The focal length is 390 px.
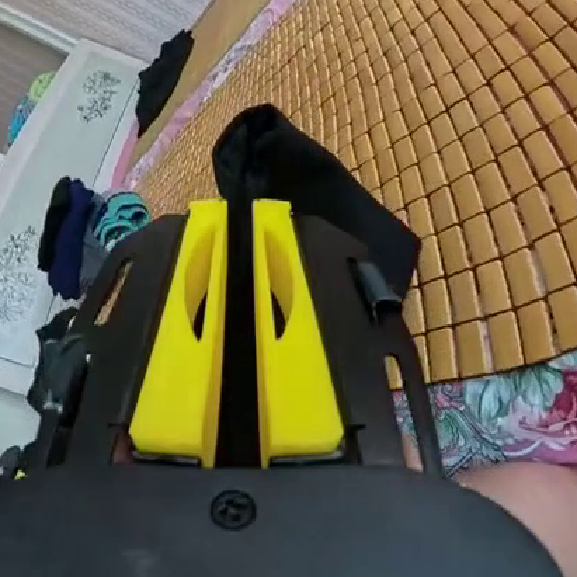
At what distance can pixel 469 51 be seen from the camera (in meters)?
0.355

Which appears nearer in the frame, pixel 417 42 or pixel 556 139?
pixel 556 139

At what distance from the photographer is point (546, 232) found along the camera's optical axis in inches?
10.52

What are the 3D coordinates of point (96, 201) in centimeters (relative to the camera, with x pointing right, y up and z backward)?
(-57.2, 24.3, -105.8)

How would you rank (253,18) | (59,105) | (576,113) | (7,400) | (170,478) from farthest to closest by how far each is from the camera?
(59,105), (7,400), (253,18), (576,113), (170,478)

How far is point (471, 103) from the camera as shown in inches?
13.68

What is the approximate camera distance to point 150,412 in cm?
6.5

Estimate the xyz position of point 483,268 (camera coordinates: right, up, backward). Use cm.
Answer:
(15.9, 1.0, -30.5)

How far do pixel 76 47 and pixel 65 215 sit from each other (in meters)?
1.592

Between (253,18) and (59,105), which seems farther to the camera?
(59,105)

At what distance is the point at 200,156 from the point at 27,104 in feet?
5.551

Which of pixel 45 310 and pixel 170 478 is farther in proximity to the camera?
pixel 45 310

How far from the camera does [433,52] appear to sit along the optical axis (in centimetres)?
39.9

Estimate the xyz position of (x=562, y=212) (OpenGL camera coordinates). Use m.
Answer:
(0.209, 0.046, -0.259)

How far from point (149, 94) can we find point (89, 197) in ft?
3.167

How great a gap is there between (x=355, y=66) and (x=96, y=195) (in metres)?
0.913

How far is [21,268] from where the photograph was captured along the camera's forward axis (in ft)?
4.687

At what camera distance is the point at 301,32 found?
2.312ft

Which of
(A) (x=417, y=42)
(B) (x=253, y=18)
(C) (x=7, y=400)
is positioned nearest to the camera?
(A) (x=417, y=42)

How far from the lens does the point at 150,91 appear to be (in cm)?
168.2

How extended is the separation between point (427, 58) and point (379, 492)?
48.6 cm

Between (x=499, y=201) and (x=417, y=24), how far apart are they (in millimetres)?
302

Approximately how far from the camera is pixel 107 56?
192.6 centimetres
